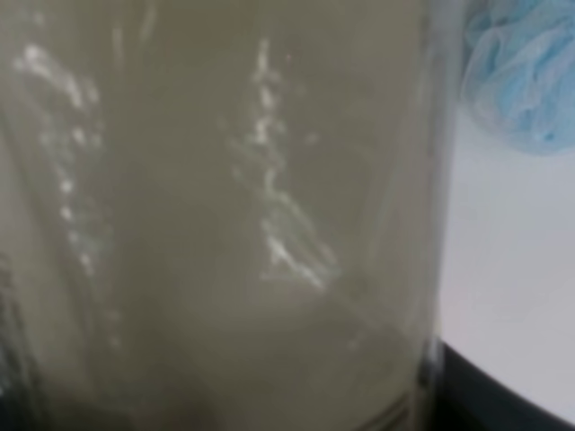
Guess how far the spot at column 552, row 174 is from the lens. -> The z-distance from the camera to the spot at column 552, row 174 is 391mm.
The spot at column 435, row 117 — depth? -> The z-distance from the camera to the spot at column 435, row 117 is 342mm.
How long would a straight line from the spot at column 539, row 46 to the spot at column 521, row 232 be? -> The actual distance between the spot at column 539, row 46 and the spot at column 521, row 232 is close to 136mm.
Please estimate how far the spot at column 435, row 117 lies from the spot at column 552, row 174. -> Straight-line distance, the spot at column 435, row 117 to the spot at column 552, row 174: 111mm.
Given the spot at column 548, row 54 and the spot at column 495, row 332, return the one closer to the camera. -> In the comparison between the spot at column 548, row 54 and the spot at column 495, row 332, the closer to the camera is the spot at column 548, row 54.
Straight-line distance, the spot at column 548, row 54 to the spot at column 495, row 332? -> In the real scene, the spot at column 548, row 54 and the spot at column 495, row 332 are separated by 184mm, point to point.
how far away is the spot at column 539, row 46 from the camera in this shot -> The image puts the spot at column 539, row 46 at a depth of 300mm.
